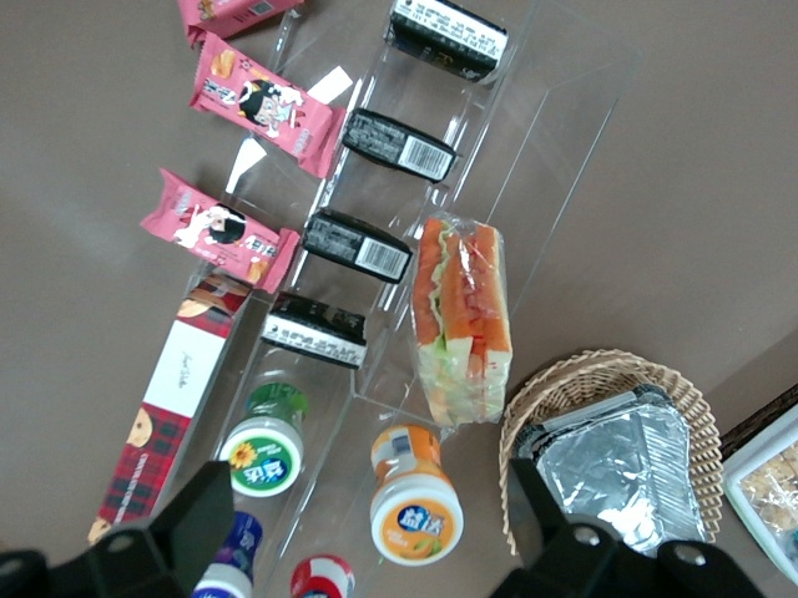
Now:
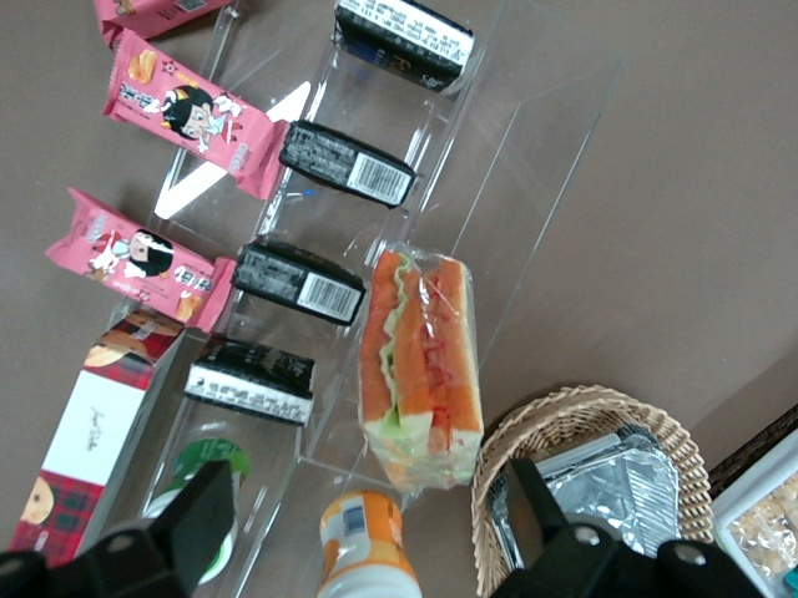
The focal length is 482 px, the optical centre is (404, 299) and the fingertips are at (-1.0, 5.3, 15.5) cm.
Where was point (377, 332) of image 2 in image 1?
[426, 281]
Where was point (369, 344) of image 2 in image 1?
[420, 290]
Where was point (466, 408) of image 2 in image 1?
[499, 334]
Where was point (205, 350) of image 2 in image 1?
[277, 303]
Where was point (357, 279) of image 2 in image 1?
[404, 245]
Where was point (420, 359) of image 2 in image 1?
[461, 300]
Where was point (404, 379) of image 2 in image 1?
[449, 315]
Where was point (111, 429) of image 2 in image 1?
[197, 370]
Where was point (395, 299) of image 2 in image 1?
[440, 256]
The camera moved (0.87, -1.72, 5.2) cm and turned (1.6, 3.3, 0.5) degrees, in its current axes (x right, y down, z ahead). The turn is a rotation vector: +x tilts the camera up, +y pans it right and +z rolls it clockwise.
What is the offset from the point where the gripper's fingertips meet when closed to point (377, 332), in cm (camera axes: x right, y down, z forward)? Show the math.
Same point in image 1: (426, 281)
Lens distortion: small
Without the rotation = (426, 281) rotated by (-1.6, -3.3, -0.5) degrees = (398, 294)
Parallax in y = 294 - 332 = -38 px
Pixels from centre = 294 - 299 = -5 px
Depth = (focal length · move down - pixels from centre · move ahead) / parallax = (482 · (-1.72) - (-5) · 5.2) / (-38) = (-829.04 - (-26)) / (-38) = -803.04 / (-38) = 21.1 cm
Right of the camera = (x - centre x) · depth / focal length = (377 - 404) · 21.1 / 482 = -1.2 cm
Down from the camera = (y - centre y) · depth / focal length = (332 - 299) · 21.1 / 482 = 1.4 cm
From the fingertips = (right, down, depth) - fingertips = (-1.2, 1.4, 21.1) - (-1.0, 5.3, 15.5) = (-0.2, -3.9, 5.6) cm
Between the fingers? no
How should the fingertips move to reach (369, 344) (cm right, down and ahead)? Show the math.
Same point in image 1: (420, 290)
Lens distortion: small
Without the rotation = (420, 290) rotated by (-1.6, -3.3, -0.5) degrees = (392, 303)
Parallax in y = 303 - 344 = -41 px
Pixels from centre = 303 - 299 = 4 px
Depth = (focal length · move down - pixels from centre · move ahead) / parallax = (482 · (-1.72) - 4 · 5.2) / (-41) = (-829.04 - 20.8) / (-41) = -849.84 / (-41) = 20.7 cm
Right of the camera = (x - centre x) · depth / focal length = (369 - 404) · 20.7 / 482 = -1.5 cm
Down from the camera = (y - centre y) · depth / focal length = (344 - 299) · 20.7 / 482 = 1.9 cm
From the fingertips = (right, down, depth) - fingertips = (-1.5, 1.9, 20.7) - (-1.0, 5.3, 15.5) = (-0.5, -3.4, 5.2) cm
Between the fingers? no
